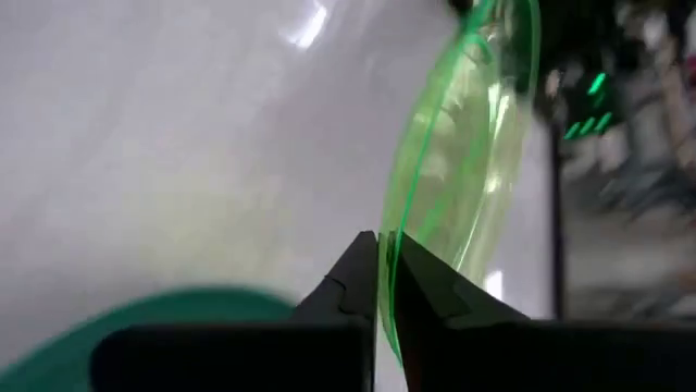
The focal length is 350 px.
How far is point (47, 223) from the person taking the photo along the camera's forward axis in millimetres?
187

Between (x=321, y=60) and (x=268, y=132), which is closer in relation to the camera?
(x=268, y=132)

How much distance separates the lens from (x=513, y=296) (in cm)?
48.1

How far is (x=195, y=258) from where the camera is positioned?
0.231 metres

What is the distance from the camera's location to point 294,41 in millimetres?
324

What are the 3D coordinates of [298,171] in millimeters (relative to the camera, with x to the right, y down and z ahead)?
(-41, -22, 297)

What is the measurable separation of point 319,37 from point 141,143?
202 mm

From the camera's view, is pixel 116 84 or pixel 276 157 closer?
pixel 116 84

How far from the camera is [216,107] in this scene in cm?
26.2

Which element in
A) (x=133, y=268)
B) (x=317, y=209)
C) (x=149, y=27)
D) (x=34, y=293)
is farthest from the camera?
(x=317, y=209)

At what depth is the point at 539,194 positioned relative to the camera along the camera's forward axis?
23.79 inches

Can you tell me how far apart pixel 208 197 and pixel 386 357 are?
208 mm

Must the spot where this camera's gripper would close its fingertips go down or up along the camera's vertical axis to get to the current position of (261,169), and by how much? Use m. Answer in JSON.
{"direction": "up", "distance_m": 0.040}

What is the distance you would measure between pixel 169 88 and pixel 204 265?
12.4 centimetres

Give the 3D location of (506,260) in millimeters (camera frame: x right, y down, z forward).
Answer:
(219, 88, 487)

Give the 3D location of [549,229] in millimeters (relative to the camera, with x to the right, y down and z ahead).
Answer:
(346, 55, 601)

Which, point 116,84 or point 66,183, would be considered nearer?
point 66,183

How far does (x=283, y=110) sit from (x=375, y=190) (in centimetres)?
11.8

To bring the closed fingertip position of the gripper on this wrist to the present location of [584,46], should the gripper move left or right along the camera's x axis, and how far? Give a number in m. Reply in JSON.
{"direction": "right", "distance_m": 0.195}

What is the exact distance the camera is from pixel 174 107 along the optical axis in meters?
0.243

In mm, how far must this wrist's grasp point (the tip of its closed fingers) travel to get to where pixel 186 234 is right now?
169

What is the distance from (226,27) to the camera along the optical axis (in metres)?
0.281

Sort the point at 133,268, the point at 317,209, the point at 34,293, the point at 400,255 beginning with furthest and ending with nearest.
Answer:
the point at 317,209
the point at 133,268
the point at 34,293
the point at 400,255

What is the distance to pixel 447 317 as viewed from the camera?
61mm

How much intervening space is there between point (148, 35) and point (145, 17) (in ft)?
0.042

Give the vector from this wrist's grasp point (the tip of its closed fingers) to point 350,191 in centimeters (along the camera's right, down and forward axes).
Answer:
(-0.8, -2.4, 22.1)

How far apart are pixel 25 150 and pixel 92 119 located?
0.037 m
